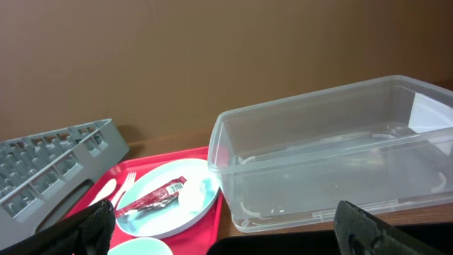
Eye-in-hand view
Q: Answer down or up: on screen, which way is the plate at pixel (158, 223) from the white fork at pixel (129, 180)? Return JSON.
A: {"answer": "down"}
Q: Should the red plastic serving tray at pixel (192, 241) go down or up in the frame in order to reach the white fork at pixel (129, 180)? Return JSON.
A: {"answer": "up"}
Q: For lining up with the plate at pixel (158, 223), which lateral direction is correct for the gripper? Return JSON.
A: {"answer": "left"}
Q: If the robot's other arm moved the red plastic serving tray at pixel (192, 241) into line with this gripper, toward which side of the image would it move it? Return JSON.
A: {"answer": "right"}
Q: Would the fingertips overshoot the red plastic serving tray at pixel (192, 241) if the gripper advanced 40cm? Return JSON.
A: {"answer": true}
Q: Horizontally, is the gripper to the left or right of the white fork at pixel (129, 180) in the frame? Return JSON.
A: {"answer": "right"}
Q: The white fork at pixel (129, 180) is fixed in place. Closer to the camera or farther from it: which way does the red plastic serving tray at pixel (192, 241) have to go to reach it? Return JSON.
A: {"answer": "farther"}
